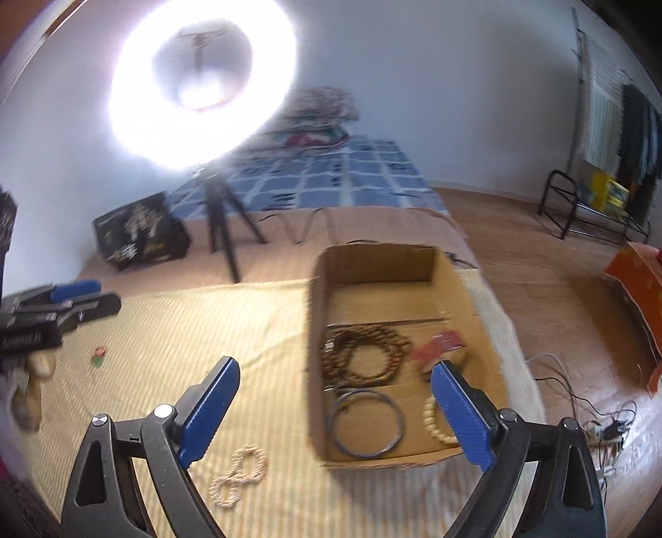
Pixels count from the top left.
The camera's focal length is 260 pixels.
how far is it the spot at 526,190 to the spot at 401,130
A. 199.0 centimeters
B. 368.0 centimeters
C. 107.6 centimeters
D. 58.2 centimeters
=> C
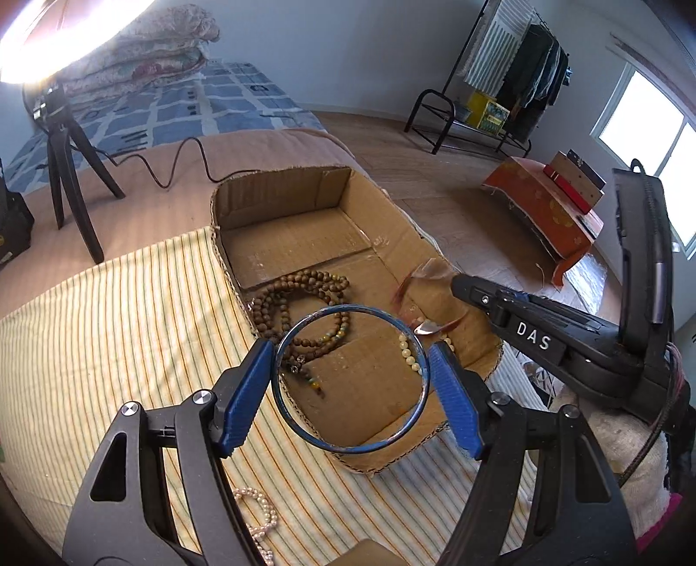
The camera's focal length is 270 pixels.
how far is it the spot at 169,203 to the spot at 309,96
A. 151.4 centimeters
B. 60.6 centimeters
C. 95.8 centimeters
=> A
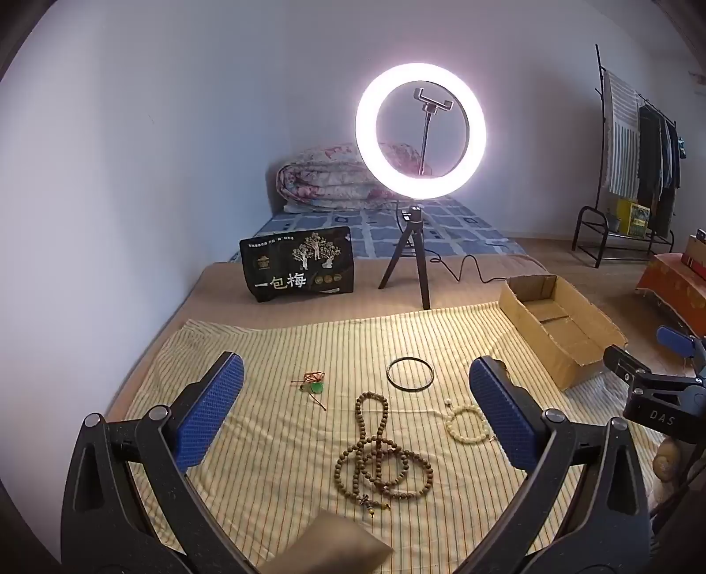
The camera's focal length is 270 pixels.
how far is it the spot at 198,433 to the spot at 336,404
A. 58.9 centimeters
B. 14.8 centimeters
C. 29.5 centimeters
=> C
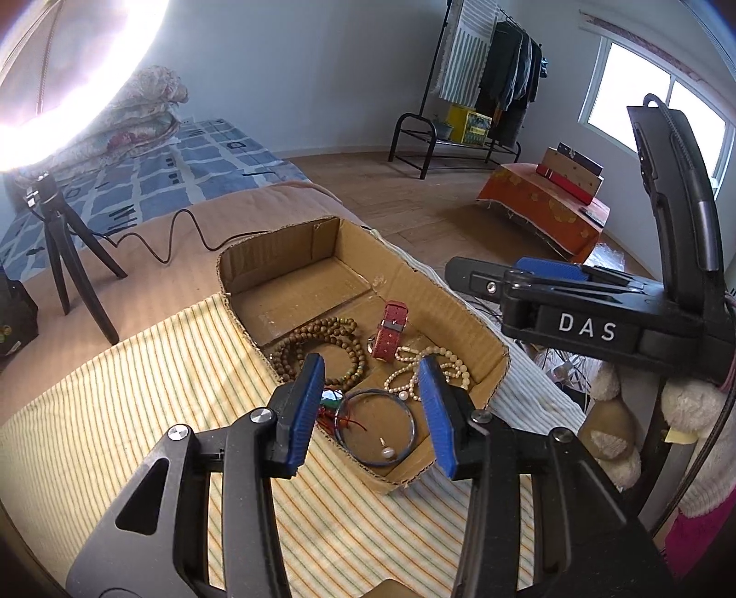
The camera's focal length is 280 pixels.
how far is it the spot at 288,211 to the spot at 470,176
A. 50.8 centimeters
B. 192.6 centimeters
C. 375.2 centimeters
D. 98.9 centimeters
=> B
